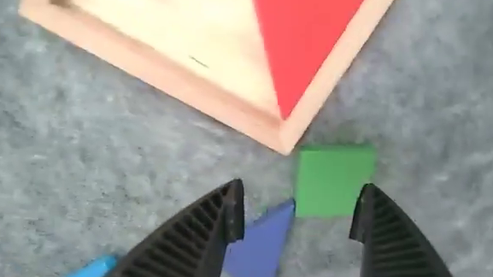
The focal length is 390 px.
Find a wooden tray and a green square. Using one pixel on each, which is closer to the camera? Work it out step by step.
Wooden tray: pixel (154, 75), depth ≈ 15.9 cm
Green square: pixel (334, 179), depth ≈ 18.1 cm
Depths: 15.9 < 18.1
Answer: wooden tray
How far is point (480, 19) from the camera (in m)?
0.164
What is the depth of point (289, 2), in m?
0.149
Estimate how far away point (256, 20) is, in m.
0.158
